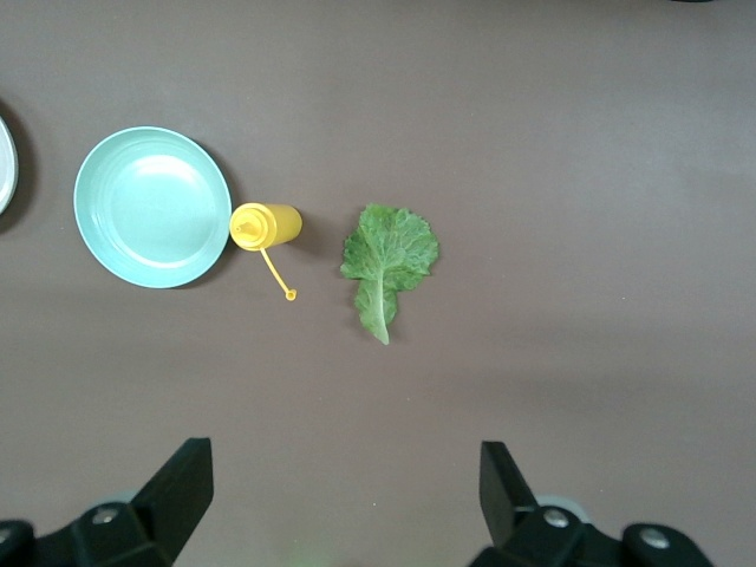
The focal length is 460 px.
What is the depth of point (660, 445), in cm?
63.4
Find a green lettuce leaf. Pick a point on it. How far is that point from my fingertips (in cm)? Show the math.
Where the fingertips would meet: pixel (351, 452), depth ≈ 16.4 cm
Green lettuce leaf: pixel (392, 248), depth ≈ 57.7 cm
Ahead = object depth - fingertip depth = 57.7 - 16.4 = 41.3 cm
Right of the fingertips ≈ 2.5 cm
Down from the fingertips ≈ -10.6 cm
Straight-line distance = √(ahead² + right² + down²) = √(41.3² + 2.5² + (-10.6)²) = 42.7 cm
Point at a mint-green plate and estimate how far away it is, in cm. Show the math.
Pixel: (150, 194)
Edge pixels: (152, 126), (152, 287)
Span in the image = 287 - 126 = 161 px
Actual span ≈ 19.9 cm
Distance from the camera = focal length · actual span / span in the image = 460 · 19.9 / 161 = 56.9 cm
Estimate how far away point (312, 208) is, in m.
0.587
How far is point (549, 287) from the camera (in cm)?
59.7
